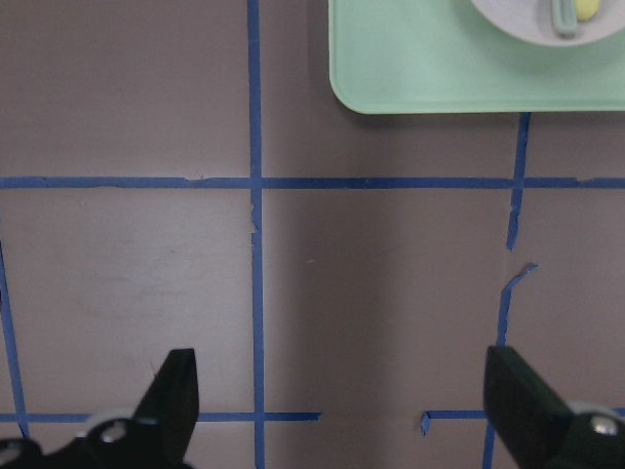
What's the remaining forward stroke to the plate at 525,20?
28.6 cm
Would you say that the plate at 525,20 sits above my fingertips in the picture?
yes
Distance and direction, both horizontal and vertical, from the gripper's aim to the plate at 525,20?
16.7 cm to the right, 17.2 cm up
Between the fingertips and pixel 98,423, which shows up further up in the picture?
the fingertips
